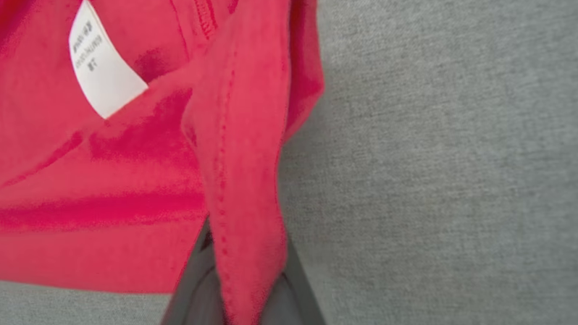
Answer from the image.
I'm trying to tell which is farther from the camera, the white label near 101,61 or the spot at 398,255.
The white label near 101,61
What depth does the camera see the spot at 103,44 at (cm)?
16 cm
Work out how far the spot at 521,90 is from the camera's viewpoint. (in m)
0.11 m
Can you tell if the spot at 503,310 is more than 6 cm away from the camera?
Yes
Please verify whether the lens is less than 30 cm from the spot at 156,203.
Yes
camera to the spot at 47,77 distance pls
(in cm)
18 cm
